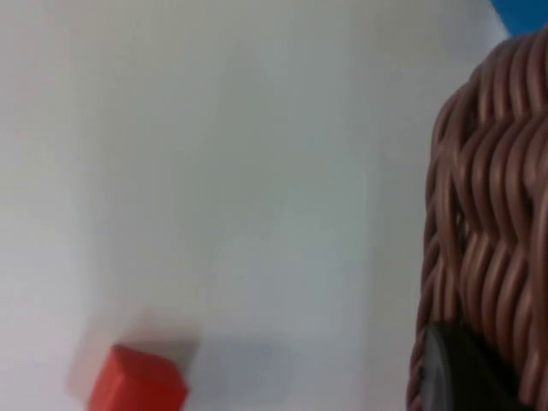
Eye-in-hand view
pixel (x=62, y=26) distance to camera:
193 millimeters
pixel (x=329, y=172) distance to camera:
249 millimeters
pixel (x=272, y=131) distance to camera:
234 millimeters
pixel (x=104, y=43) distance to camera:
199 millimeters
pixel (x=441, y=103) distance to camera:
271 millimeters
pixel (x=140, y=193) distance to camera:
213 millimeters
